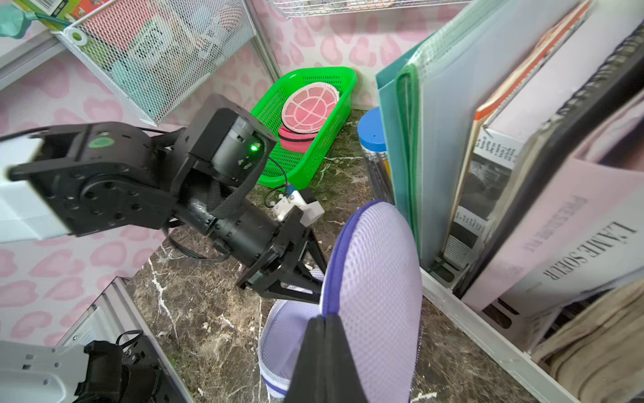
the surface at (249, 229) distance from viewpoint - 22.9 cm
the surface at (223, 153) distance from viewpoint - 21.4 cm
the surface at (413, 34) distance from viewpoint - 47.8 cm
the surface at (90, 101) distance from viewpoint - 47.4 cm
